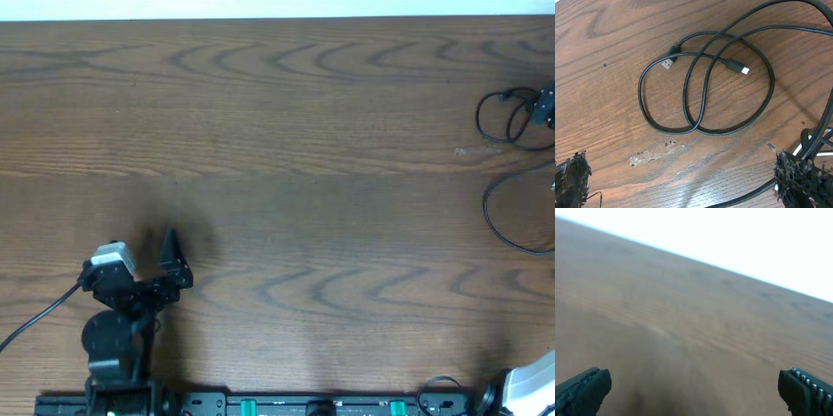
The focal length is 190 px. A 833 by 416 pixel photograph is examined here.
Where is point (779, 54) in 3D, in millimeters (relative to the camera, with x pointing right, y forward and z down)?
(99, 226, -57)

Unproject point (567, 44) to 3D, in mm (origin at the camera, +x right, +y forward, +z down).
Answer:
(-215, 299, -102)

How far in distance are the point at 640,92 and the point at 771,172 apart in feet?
0.622

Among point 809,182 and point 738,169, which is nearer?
point 809,182

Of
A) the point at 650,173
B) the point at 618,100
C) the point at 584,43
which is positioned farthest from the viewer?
the point at 584,43

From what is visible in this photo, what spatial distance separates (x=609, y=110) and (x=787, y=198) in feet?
0.819

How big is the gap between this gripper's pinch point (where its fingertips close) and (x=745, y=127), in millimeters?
148

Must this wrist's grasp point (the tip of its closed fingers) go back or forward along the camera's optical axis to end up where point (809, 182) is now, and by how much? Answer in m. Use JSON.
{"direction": "back", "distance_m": 0.022}

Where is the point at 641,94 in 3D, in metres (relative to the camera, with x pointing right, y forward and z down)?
(-0.074, 0.259, -0.013)

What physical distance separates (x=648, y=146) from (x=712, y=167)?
8.9 cm

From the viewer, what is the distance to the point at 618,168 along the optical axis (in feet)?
0.839

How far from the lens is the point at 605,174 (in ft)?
0.850

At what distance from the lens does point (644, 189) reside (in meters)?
0.244

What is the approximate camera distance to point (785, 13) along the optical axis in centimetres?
22.9

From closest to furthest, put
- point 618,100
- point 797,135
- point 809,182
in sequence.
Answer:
point 809,182
point 797,135
point 618,100

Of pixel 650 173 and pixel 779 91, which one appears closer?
pixel 779 91

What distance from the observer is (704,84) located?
0.237 metres

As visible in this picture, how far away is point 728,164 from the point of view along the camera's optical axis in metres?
0.225

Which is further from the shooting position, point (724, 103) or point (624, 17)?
point (624, 17)

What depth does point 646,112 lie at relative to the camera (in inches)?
10.03

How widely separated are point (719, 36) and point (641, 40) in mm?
112

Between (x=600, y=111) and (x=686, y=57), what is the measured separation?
15.0 cm

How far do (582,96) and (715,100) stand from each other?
0.683 feet

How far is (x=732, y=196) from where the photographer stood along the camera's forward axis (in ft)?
0.726

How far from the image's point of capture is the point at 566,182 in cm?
7.5

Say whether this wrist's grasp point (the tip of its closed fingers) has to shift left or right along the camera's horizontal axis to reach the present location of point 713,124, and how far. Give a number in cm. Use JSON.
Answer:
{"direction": "right", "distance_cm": 3.2}

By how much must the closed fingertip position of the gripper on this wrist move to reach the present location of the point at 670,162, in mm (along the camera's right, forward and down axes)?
(-21, 146, 40)
